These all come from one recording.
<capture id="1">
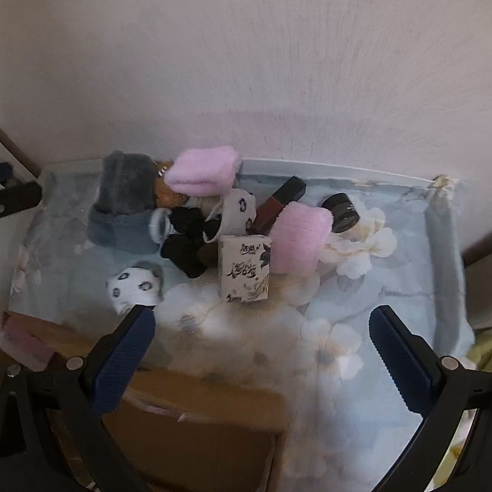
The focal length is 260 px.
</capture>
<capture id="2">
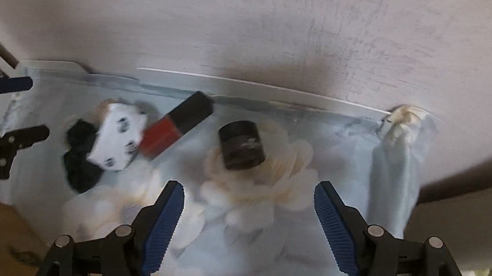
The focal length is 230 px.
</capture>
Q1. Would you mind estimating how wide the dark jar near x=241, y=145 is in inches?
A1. 1.3 inches

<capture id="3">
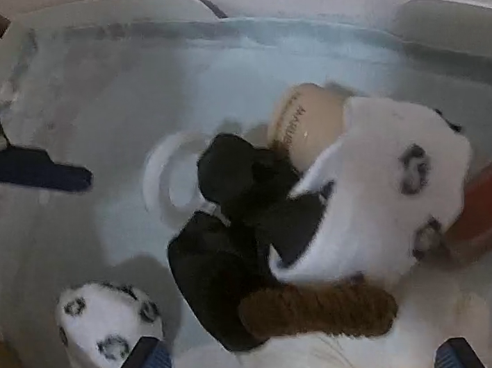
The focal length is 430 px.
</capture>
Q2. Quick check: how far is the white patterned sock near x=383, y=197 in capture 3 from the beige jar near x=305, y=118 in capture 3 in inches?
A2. 1.6 inches

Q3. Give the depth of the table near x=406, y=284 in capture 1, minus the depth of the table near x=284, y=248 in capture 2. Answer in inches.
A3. 3.4 inches

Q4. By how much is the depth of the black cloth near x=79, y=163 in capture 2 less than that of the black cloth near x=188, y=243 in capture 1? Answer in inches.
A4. 3.1 inches

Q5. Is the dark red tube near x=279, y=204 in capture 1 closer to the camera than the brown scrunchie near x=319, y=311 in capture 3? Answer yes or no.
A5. No

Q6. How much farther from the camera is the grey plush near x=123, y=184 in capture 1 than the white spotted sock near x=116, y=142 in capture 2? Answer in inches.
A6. 2.3 inches

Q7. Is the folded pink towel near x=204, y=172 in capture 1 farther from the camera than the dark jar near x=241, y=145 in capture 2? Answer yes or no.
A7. Yes

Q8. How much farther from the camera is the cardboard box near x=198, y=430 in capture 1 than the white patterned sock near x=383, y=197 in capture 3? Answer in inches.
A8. 3.7 inches

